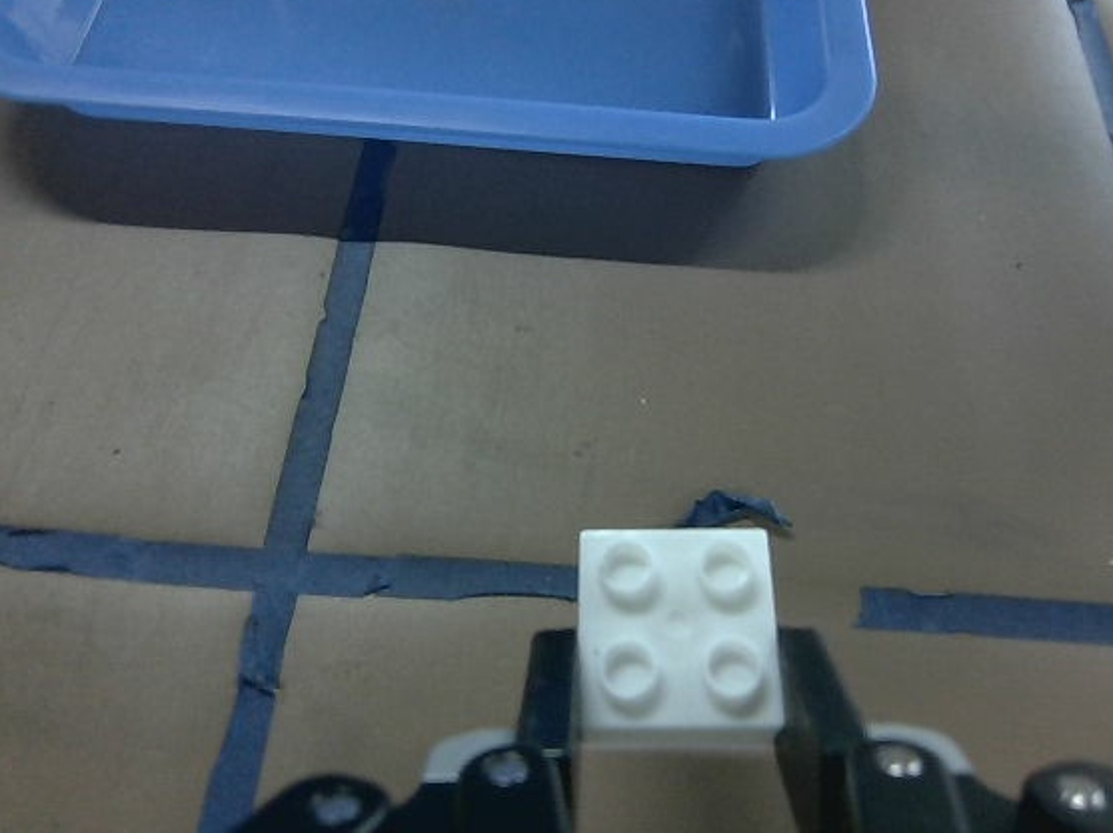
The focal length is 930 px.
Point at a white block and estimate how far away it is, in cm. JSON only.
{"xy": [676, 614], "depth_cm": 14.9}
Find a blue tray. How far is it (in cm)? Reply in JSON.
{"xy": [618, 14], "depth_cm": 31.9}
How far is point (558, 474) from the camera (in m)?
0.232
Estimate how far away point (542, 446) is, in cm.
23.5
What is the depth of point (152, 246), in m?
0.257
